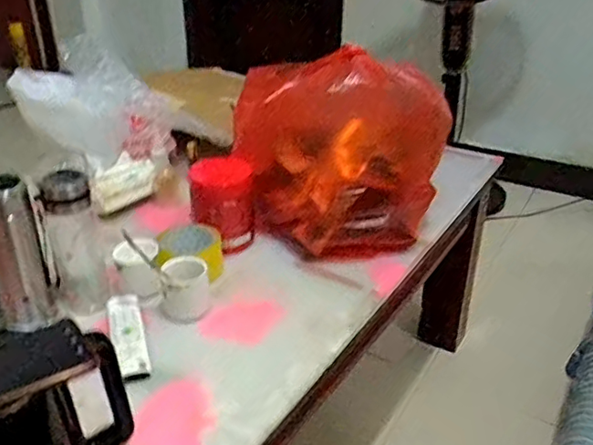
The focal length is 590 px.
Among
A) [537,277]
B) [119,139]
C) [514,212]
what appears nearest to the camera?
[119,139]

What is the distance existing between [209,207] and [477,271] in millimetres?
835

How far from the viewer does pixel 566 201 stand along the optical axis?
82.18 inches

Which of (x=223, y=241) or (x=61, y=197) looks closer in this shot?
(x=61, y=197)

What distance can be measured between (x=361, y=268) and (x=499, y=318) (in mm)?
774

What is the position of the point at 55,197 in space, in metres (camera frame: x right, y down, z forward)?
(-0.312, -0.032, 0.767)

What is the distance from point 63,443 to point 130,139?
68.9 cm

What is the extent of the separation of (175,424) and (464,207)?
35.40 inches

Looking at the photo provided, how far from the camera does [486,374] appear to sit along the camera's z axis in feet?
4.776

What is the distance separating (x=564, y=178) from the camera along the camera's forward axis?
229.6 centimetres

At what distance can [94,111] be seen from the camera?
3.814 ft

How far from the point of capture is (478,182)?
4.264 feet

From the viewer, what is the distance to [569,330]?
1.479 metres

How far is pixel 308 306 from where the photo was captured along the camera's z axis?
90.1 centimetres

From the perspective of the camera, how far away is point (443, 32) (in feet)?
6.644

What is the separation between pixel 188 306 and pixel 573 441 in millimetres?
535

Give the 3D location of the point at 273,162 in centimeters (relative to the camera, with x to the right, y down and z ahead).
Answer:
(-3.7, -9.6, 95.4)

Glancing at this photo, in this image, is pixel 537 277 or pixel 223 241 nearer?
pixel 223 241

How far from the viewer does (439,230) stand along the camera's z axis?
139.3 cm

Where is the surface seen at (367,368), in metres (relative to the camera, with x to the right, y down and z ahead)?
(0.183, 0.379, 1.538)

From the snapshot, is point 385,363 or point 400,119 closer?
point 400,119

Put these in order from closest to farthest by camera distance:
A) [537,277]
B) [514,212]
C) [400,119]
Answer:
[400,119] → [537,277] → [514,212]

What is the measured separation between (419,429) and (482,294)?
0.380 m
